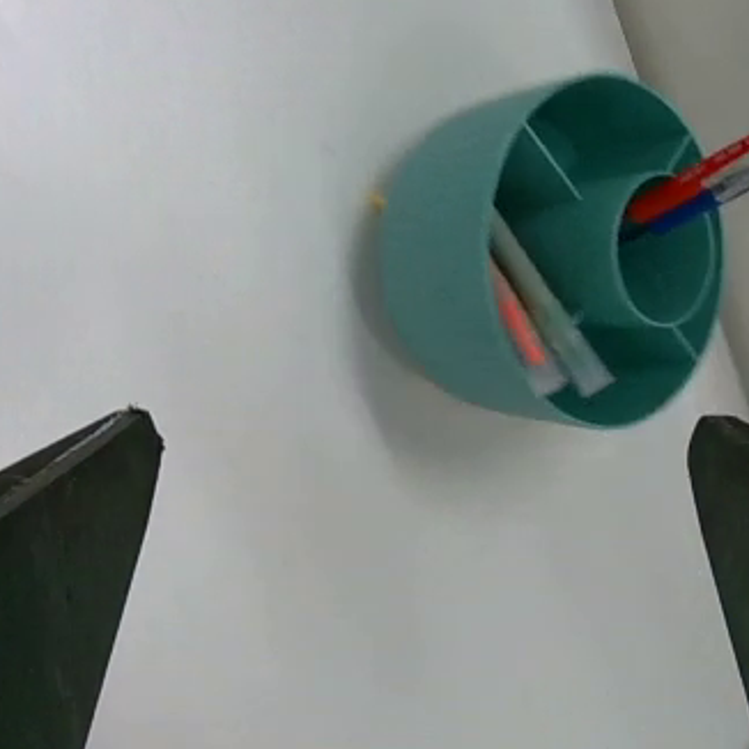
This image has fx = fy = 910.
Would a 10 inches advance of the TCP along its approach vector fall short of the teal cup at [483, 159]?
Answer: No
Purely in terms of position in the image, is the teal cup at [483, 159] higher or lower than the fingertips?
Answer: Higher
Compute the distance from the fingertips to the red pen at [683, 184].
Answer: 9.3 inches
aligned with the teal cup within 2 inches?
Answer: No
